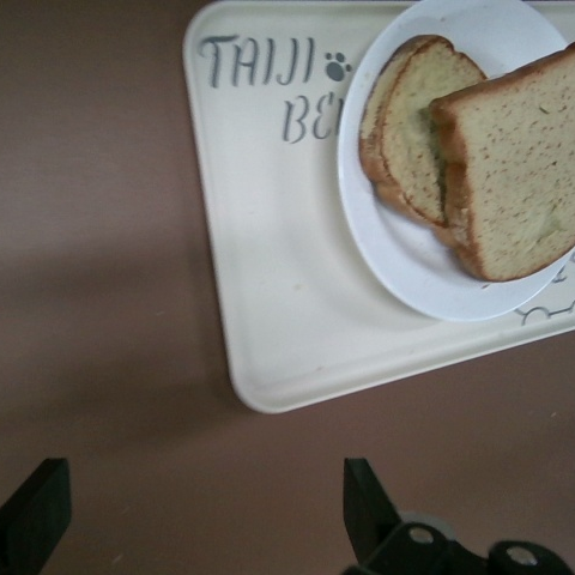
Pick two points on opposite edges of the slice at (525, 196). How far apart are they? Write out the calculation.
Physical size: about 13.8 cm
Edge pixels: (517, 71), (530, 273)
Apparent size = sqrt((530 - 517)^2 + (273 - 71)^2) = 202 px
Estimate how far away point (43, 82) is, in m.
0.263
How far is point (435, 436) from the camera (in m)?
0.370
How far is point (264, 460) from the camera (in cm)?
32.9
